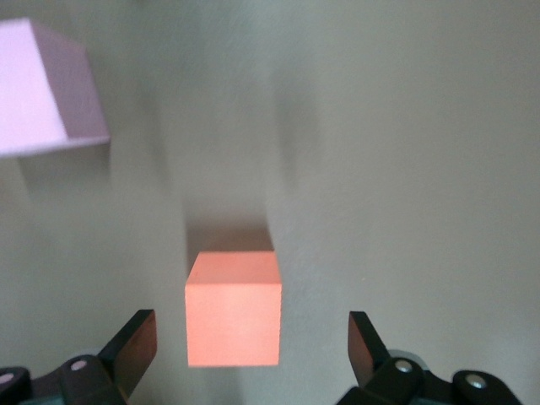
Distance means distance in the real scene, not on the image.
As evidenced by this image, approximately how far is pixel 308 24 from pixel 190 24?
0.08 metres

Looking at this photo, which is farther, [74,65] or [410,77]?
[410,77]

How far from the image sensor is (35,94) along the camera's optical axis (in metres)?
0.18

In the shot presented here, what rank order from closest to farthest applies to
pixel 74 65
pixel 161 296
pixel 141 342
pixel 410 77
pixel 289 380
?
1. pixel 141 342
2. pixel 74 65
3. pixel 410 77
4. pixel 161 296
5. pixel 289 380

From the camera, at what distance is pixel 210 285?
208 millimetres

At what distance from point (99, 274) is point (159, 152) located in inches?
4.36

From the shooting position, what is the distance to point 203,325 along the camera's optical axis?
0.21 m

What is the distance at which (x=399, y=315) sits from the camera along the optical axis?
28.9 cm

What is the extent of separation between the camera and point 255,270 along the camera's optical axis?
23.0 cm

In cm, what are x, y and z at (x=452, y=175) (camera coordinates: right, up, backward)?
(14.6, 2.4, -26.4)

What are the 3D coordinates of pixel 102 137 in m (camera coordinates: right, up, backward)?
(-0.120, 0.048, -0.229)

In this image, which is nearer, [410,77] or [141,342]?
[141,342]

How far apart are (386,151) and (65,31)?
0.25 m

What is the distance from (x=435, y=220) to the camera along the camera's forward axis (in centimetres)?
27.2

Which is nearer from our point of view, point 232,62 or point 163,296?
point 232,62

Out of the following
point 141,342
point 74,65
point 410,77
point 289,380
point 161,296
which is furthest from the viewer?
point 289,380

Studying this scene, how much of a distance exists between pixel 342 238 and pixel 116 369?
0.20 metres

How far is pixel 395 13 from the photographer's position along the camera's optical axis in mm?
235

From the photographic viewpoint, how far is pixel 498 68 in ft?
0.81

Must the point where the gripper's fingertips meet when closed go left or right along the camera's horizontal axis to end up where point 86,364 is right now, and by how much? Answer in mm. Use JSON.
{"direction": "left", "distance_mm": 49}

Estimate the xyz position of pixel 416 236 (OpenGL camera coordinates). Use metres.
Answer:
(0.121, -0.026, -0.273)

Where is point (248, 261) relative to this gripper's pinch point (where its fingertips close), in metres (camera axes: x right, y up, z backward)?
(-0.008, 0.021, -0.079)

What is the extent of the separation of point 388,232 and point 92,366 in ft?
0.75

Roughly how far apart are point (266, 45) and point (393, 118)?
0.362 feet

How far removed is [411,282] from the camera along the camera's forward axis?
0.926ft

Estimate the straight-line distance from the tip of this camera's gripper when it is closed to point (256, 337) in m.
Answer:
0.06

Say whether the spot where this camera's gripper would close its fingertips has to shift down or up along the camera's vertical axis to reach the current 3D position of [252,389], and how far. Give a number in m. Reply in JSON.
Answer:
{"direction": "down", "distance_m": 0.104}
